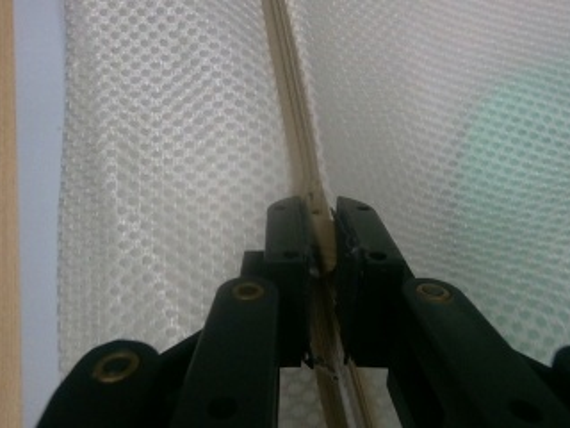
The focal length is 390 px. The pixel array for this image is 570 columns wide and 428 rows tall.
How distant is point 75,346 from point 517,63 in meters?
0.18

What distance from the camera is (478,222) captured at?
13.4cm

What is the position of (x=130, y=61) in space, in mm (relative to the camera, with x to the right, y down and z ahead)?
(-56, -55, 138)

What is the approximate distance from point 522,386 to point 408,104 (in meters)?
0.12

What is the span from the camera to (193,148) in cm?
11.8

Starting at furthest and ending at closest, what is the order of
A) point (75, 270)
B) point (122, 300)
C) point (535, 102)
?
point (535, 102) > point (75, 270) > point (122, 300)

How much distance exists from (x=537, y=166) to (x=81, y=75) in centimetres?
16.9

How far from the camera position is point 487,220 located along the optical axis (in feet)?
0.44

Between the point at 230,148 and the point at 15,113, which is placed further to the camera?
the point at 15,113

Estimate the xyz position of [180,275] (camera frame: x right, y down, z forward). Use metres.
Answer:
(-0.028, 0.016, 0.102)

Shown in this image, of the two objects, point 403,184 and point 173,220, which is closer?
point 173,220

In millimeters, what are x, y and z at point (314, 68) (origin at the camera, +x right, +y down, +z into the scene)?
(10, -52, 139)

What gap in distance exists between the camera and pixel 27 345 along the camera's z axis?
13.3 cm

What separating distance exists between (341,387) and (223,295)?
41mm

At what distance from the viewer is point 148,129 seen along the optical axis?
13.4cm

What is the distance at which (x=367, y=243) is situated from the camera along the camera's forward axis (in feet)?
0.26

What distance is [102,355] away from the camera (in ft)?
0.19

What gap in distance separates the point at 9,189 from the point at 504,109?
0.19m

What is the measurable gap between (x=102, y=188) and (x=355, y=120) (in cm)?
9.2

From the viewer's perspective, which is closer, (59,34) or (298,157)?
(298,157)

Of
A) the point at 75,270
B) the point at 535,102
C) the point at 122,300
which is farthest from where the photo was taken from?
the point at 535,102

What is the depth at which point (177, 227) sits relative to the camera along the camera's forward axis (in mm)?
107

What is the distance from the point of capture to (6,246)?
0.464ft
